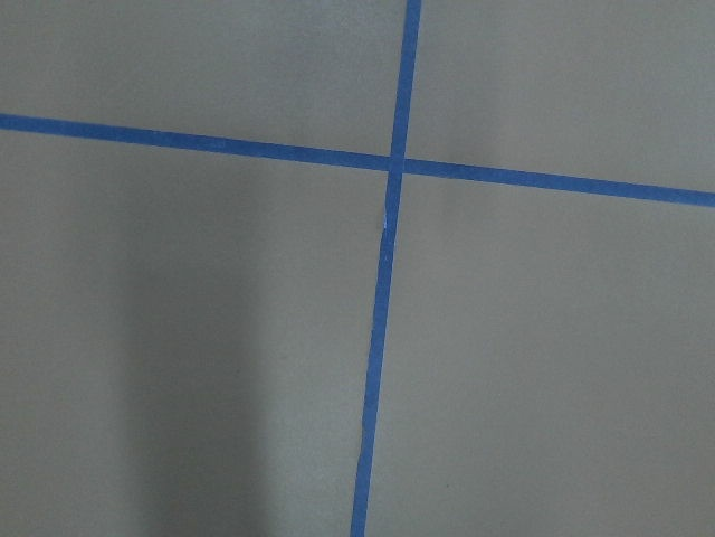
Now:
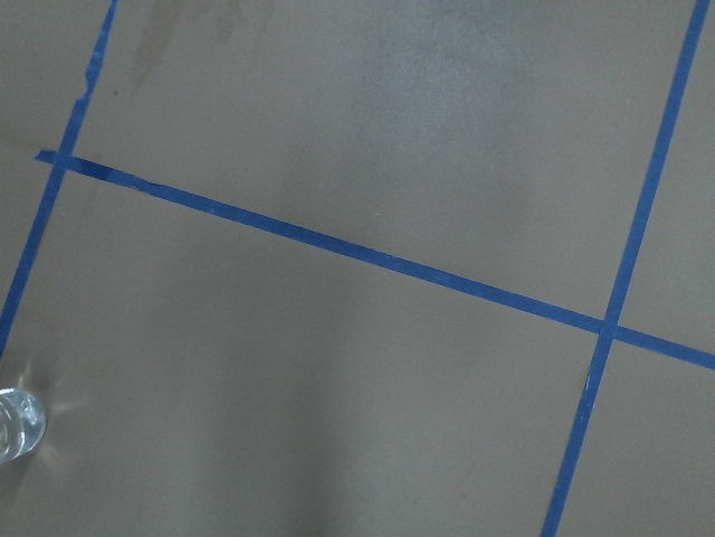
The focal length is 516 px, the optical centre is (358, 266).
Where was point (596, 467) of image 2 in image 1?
[408, 301]
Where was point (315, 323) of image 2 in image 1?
[98, 217]
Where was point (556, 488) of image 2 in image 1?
[374, 329]
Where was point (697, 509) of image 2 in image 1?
[513, 321]
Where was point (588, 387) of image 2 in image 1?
[387, 226]
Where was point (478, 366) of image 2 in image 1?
[274, 227]
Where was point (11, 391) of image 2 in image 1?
out of view
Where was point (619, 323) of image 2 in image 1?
[406, 157]
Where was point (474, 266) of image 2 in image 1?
[249, 126]
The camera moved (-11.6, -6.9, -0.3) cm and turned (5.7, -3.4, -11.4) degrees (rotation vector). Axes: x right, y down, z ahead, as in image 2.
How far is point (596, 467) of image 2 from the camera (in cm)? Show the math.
In image 1: (408, 301)
Lens distortion: small
Corrected for the turn = (408, 301) rotated by (-5.7, 3.4, 11.4) degrees = (427, 366)
Parallax in x = 427 - 596 = -169 px
Pixels from centre = 427 - 358 = 69 px
Depth = (focal length · move right - pixels from centre · move ahead) / parallax = (516 · (-11.6) - 69 · (-0.3)) / (-169) = (-5985.6 - (-20.7)) / (-169) = -5964.9 / (-169) = 35.3 cm
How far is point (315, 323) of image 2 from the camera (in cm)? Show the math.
In image 1: (98, 217)
Lens distortion: small
Corrected for the turn = (98, 217) rotated by (-5.7, 3.4, 11.4) degrees = (146, 223)
Parallax in x = 146 - 315 = -169 px
Pixels from centre = 146 - 358 = -212 px
Depth = (focal length · move right - pixels from centre · move ahead) / parallax = (516 · (-11.6) - (-212) · (-0.3)) / (-169) = (-5985.6 - 63.6) / (-169) = -6049.2 / (-169) = 35.8 cm
